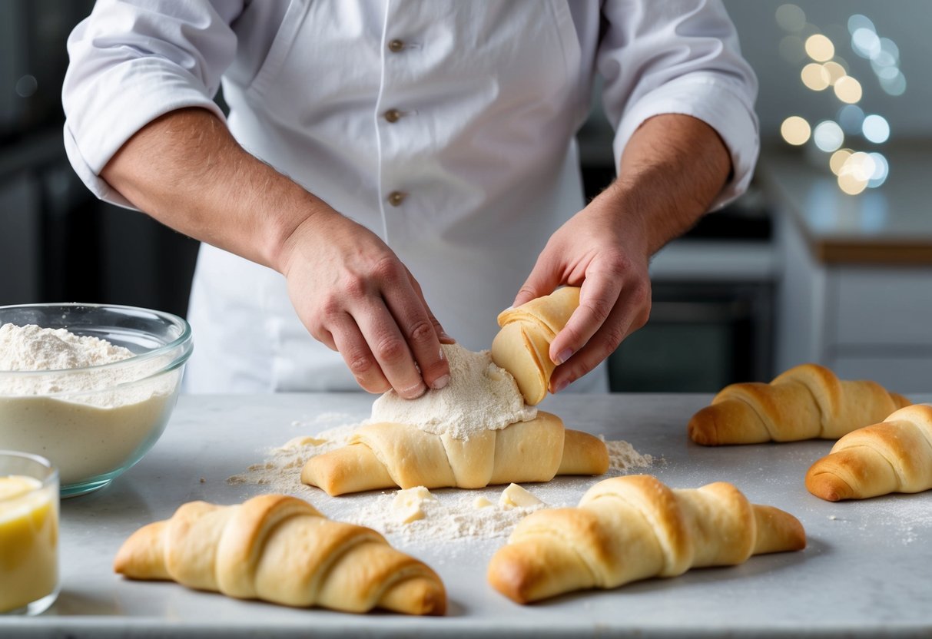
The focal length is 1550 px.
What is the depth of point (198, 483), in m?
1.022
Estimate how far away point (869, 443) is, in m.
1.028
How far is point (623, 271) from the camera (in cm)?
105.1
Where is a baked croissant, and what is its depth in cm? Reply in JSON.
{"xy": [281, 559], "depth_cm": 85.9}
